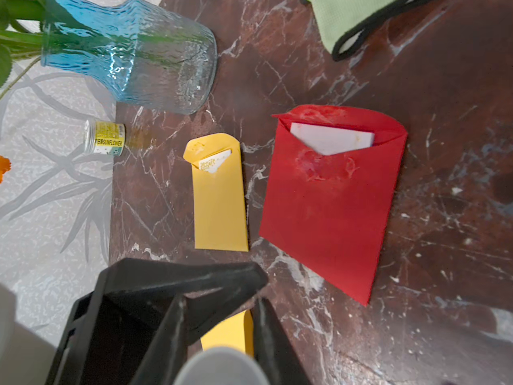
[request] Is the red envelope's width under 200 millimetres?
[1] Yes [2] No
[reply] [1]
